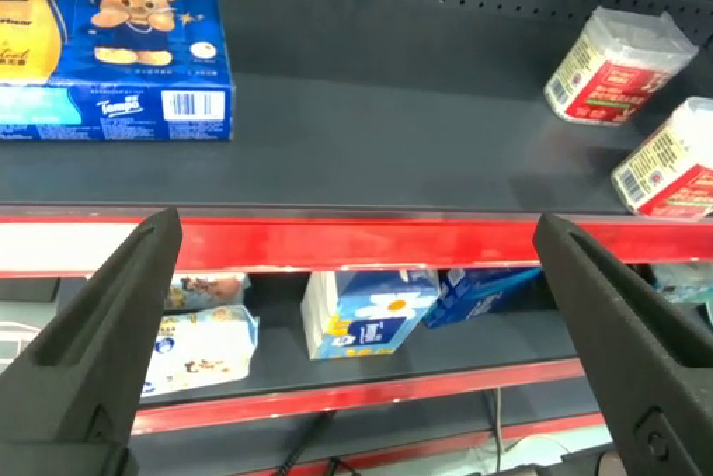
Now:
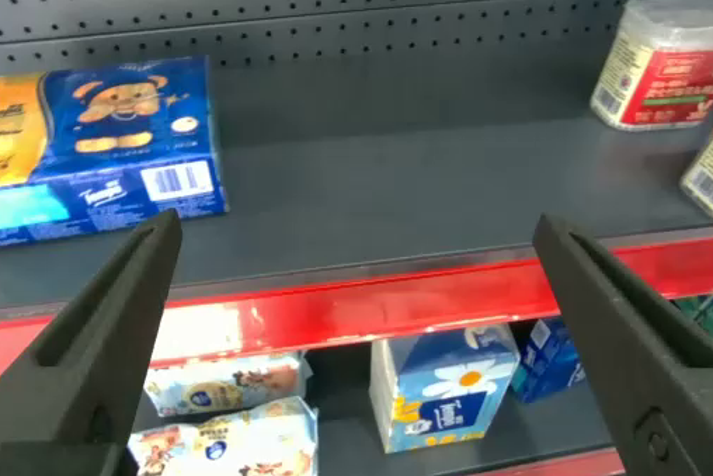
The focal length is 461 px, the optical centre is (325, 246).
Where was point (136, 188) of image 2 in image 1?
[153, 106]
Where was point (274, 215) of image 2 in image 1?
[272, 150]
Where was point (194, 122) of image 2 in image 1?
[212, 50]
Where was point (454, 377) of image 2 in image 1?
[384, 302]
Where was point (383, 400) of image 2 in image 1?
[318, 316]
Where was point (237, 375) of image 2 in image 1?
[185, 280]
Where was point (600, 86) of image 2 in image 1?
[555, 76]
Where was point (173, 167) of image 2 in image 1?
[192, 93]
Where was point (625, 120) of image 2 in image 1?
[568, 111]
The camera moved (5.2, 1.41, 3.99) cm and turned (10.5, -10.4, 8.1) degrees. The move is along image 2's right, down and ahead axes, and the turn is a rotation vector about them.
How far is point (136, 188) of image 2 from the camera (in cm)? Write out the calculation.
Match in image 1: (153, 106)
Lens distortion: small
Without the rotation = (153, 106) rotated by (-10.5, 10.4, -8.1) degrees = (236, 217)
Parallax in x = 236 − 136 = 100 px
Pixels from centre = 236 − 325 = -89 px
Depth = (focal length × move right − pixels from centre × move ahead) / parallax = (461 × 5.2 − (-89) × 3.99) / 100 = (2397.2 − (-355.11)) / 100 = 2752.31 / 100 = 27.5 cm
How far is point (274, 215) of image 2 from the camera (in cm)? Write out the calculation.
Match in image 1: (272, 150)
Lens distortion: small
Without the rotation = (272, 150) rotated by (-10.5, 10.4, -8.1) degrees = (349, 238)
Parallax in x = 349 − 274 = 75 px
Pixels from centre = 349 − 325 = 24 px
Depth = (focal length × move right − pixels from centre × move ahead) / parallax = (461 × 5.2 − 24 × 3.99) / 75 = (2397.2 − 95.76) / 75 = 2301.44 / 75 = 30.7 cm
